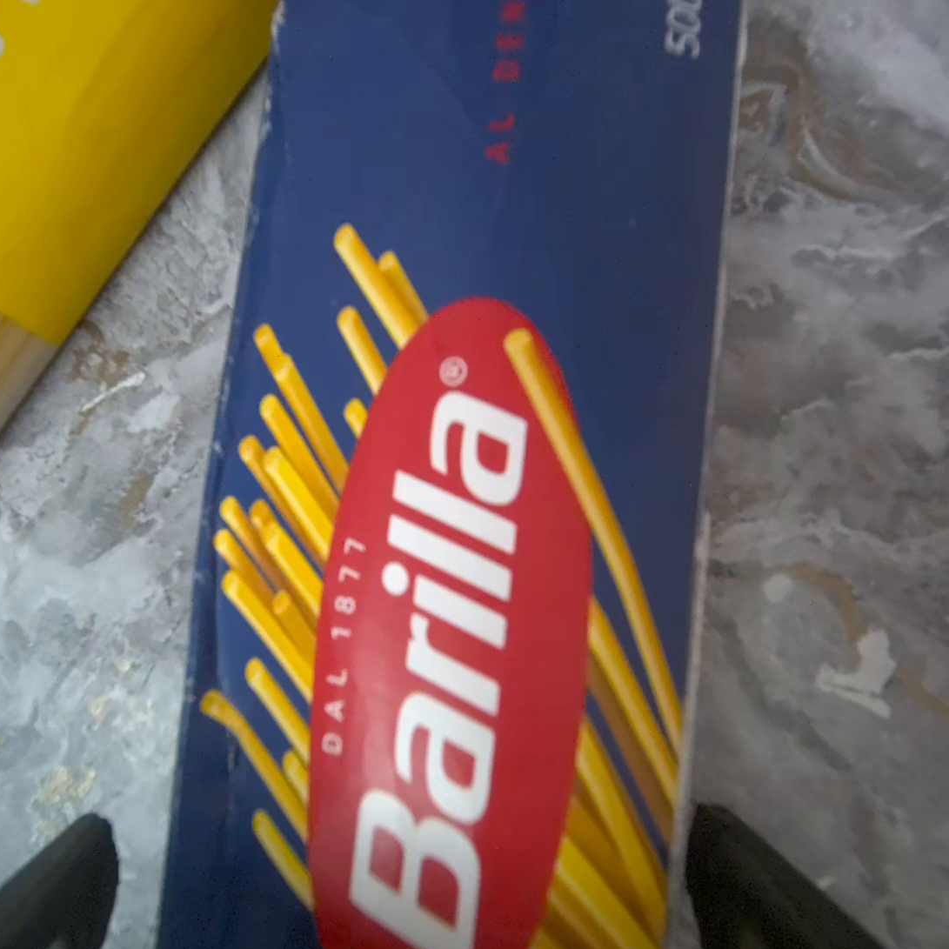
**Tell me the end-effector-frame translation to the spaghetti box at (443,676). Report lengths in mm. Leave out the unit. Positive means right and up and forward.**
(7, 41, -9)

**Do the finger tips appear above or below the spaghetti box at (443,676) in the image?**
below

